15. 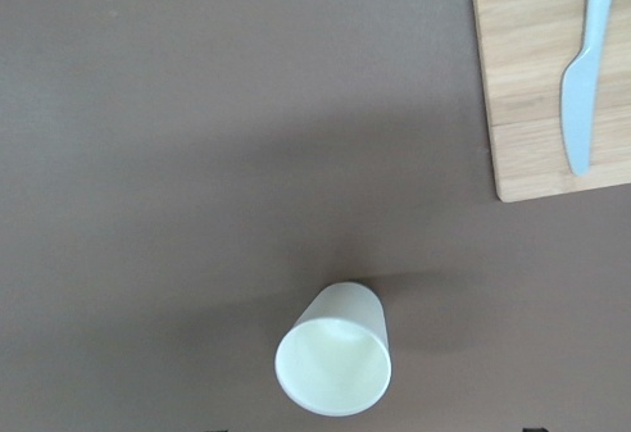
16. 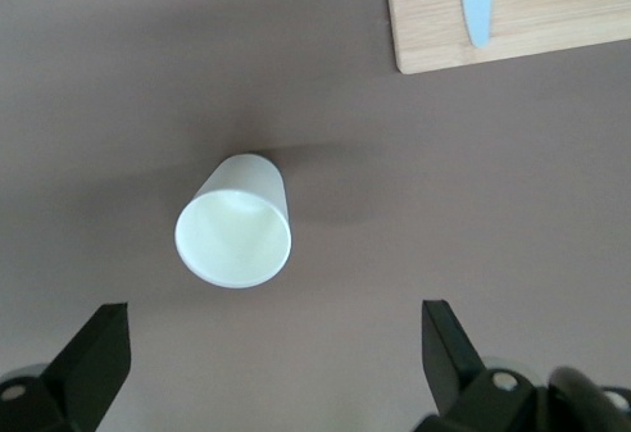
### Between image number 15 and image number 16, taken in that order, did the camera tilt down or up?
Down.

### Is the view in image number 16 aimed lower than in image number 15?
Yes.

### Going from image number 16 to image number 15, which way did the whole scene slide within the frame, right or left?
Right.

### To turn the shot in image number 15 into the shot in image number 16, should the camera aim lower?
Yes.

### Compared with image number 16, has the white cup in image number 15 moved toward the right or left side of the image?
Right.

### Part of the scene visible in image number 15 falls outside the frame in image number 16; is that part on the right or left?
Left.

